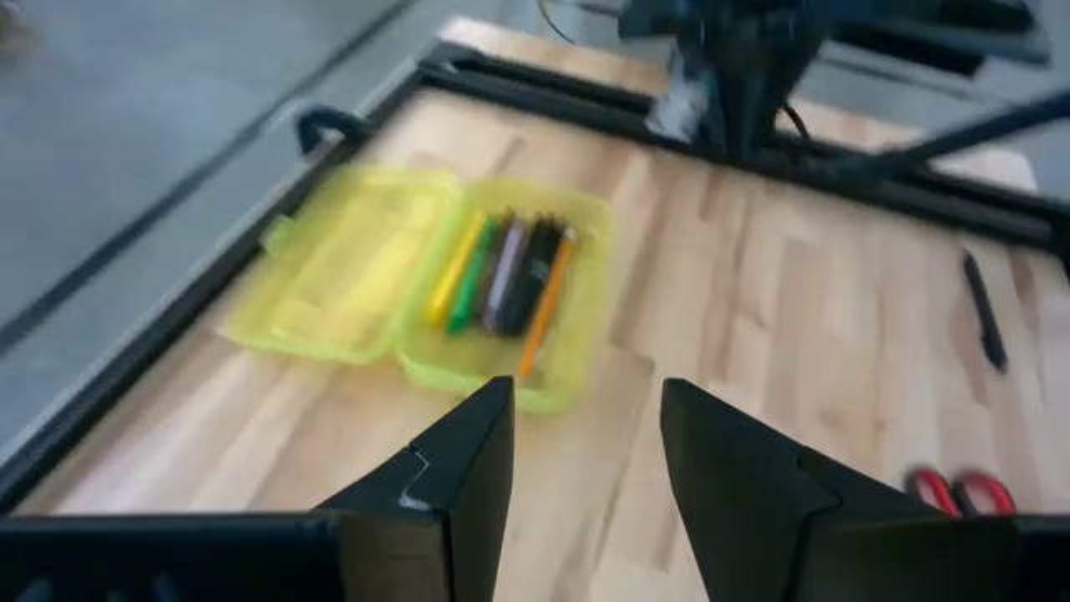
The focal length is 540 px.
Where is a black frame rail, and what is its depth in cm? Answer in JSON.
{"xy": [886, 181], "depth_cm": 57.6}
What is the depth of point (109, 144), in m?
1.853
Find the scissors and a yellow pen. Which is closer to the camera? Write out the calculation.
Scissors: at (975, 487), depth ≈ 38.7 cm
Yellow pen: at (440, 300), depth ≈ 45.4 cm
Depths: 38.7 < 45.4
Closer: scissors
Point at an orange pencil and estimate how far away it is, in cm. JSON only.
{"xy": [565, 249], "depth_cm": 50.2}
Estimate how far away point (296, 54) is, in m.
2.260
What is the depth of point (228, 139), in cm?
190.4
